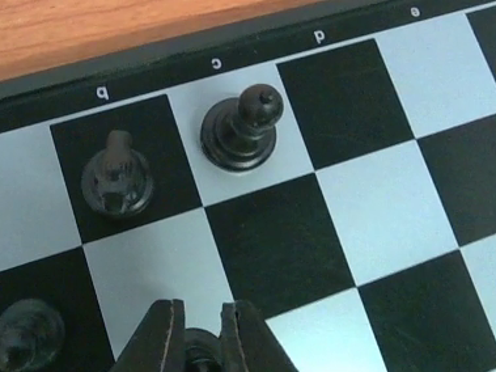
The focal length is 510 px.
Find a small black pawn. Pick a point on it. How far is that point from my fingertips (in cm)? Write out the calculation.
Where the fingertips would meet: pixel (204, 335), depth ≈ 9.5 cm
Small black pawn: pixel (237, 127), depth ≈ 11.4 cm
Forward = object depth - fingertip depth = 11.4 - 9.5 = 1.9 cm
Right of the fingertips ≈ 0.8 cm
Down from the fingertips ≈ -3.9 cm
Total distance = sqrt(forward^2 + right^2 + down^2) = sqrt(1.9^2 + 0.8^2 + (-3.9)^2) = 4.4 cm
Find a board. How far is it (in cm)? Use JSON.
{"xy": [420, 241], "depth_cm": 13.7}
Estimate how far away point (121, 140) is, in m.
0.11
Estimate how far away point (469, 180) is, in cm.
14.2
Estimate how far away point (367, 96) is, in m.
0.14
